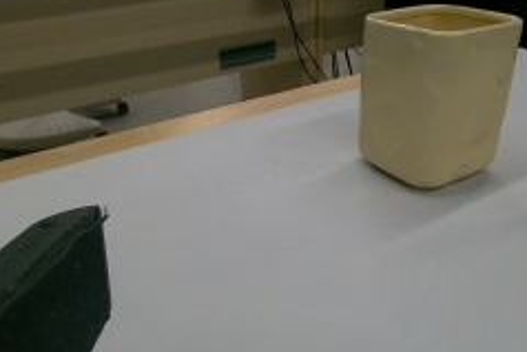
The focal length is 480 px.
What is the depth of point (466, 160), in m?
0.333
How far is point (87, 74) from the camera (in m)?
1.371
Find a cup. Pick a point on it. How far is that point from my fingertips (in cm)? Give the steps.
Where the fingertips would meet: pixel (314, 228), depth ≈ 11.4 cm
Cup: pixel (432, 94), depth ≈ 29.7 cm
Ahead = object depth - fingertip depth = 29.7 - 11.4 = 18.3 cm
Right of the fingertips ≈ 8.9 cm
Down from the fingertips ≈ -7.1 cm
Total distance = sqrt(ahead^2 + right^2 + down^2) = sqrt(18.3^2 + 8.9^2 + (-7.1)^2) = 21.6 cm
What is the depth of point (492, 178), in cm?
35.3
